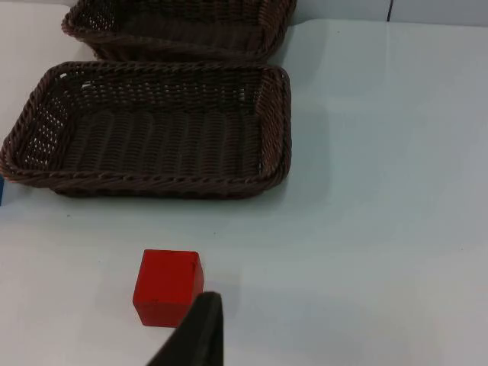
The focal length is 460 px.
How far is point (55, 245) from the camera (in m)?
0.472
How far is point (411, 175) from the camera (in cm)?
51.1
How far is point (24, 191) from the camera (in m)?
0.522
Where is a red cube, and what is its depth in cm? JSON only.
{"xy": [170, 278], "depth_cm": 38.3}
